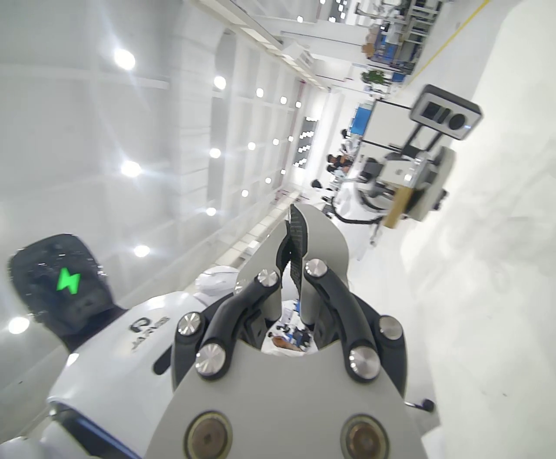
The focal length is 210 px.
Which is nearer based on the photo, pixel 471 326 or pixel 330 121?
pixel 471 326

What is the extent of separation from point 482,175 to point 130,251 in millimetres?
4448

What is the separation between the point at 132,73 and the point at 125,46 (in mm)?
321

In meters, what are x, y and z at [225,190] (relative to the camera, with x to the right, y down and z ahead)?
(-1.299, -0.717, 5.119)

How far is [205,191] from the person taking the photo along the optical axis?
4589 millimetres

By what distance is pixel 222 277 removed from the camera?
1.905ft

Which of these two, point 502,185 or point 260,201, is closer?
point 502,185

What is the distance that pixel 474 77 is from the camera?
1.879 meters

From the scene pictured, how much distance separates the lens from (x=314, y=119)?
668.8 cm

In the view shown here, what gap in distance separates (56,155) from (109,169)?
0.627 meters

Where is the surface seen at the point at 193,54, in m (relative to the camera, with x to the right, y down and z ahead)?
(-1.374, -2.692, 3.229)

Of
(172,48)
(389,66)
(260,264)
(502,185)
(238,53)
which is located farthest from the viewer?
(389,66)

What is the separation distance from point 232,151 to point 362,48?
12.432 ft

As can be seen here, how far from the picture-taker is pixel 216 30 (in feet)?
11.064

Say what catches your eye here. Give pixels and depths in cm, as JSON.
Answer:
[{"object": "padlock", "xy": [398, 208], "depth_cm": 23.5}]

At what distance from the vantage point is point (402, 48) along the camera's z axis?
4.520 m

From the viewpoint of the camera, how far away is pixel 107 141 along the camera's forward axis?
275.5 cm

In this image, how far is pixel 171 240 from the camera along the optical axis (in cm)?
427.3
